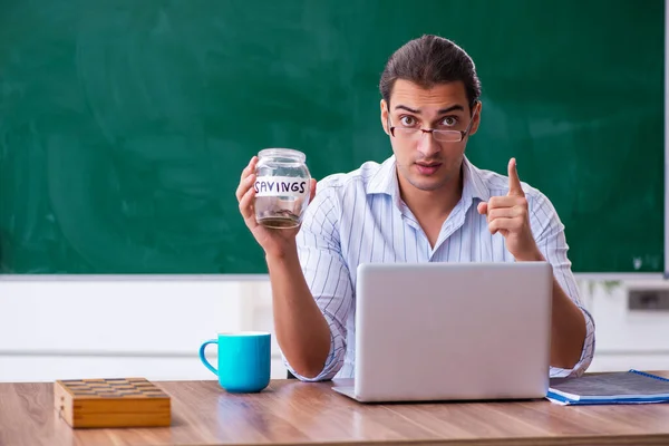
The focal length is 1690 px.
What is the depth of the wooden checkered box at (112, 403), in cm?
251.1
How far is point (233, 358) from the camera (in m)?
2.796
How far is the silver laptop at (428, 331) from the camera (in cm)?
265.7
